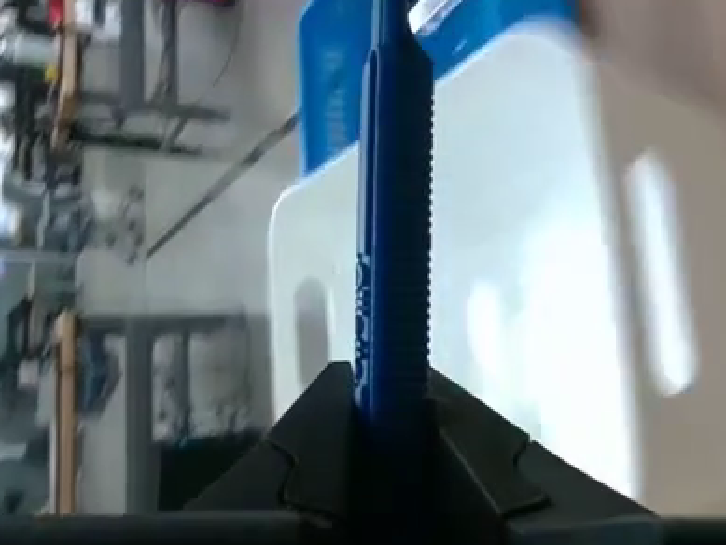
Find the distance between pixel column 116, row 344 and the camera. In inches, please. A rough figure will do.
Pixel column 116, row 344 sits about 111 inches away.

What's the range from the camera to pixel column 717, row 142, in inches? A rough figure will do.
Approximately 7 inches.

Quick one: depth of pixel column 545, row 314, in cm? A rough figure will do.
Maybe 26 centimeters.

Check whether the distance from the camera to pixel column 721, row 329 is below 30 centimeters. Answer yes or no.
Yes.

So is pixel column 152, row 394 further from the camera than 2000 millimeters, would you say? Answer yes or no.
Yes.

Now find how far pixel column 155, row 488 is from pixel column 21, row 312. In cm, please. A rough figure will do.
My estimate is 124 centimeters.

